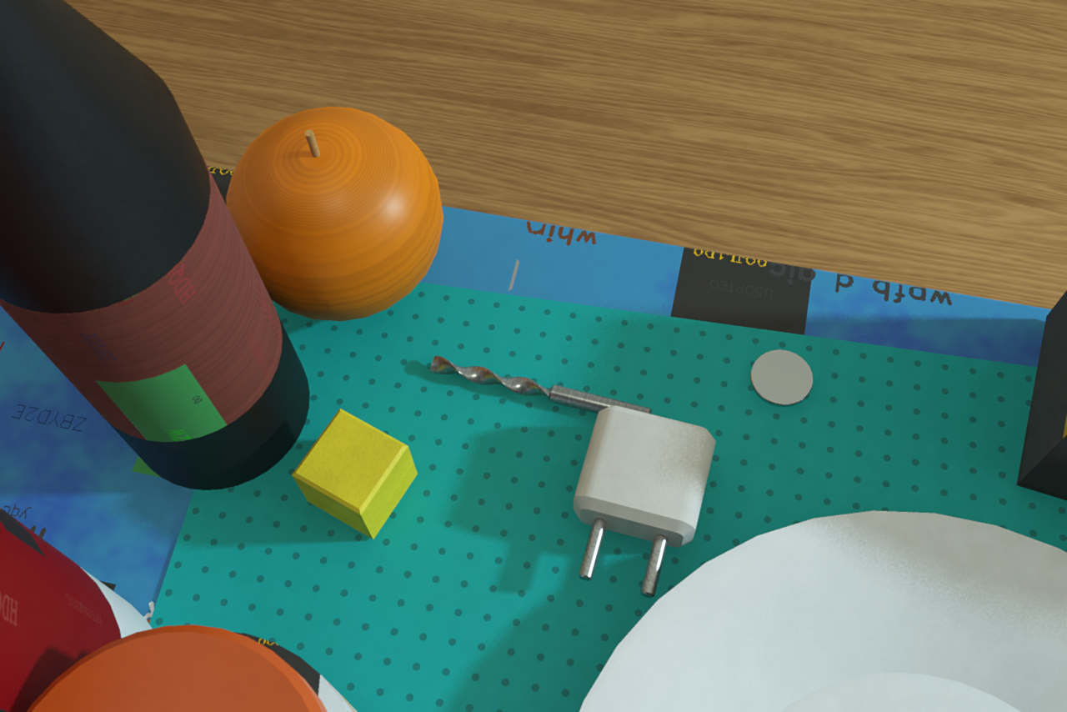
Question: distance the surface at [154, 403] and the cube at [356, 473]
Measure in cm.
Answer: 6.3

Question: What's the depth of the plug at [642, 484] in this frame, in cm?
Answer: 33.2

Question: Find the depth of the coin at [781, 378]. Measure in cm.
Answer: 36.6

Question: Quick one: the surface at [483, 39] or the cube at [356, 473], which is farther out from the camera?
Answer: surface at [483, 39]

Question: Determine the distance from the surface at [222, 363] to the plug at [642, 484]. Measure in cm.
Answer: 12.6

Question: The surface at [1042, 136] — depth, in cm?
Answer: 154.2

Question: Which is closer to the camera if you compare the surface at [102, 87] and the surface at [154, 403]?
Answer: surface at [102, 87]

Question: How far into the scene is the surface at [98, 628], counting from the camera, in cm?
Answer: 28.0

